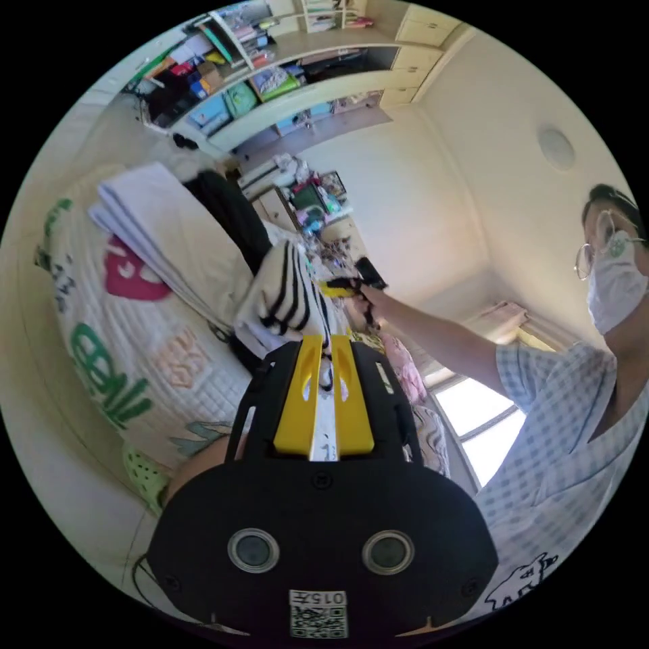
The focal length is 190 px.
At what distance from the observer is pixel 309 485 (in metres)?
0.04

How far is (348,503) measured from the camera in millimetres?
40

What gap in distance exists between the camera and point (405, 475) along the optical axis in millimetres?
45

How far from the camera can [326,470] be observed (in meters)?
0.05

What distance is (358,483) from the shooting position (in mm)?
45

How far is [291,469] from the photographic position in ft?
0.16

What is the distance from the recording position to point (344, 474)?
0.155 ft

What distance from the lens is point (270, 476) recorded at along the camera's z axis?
4.6cm
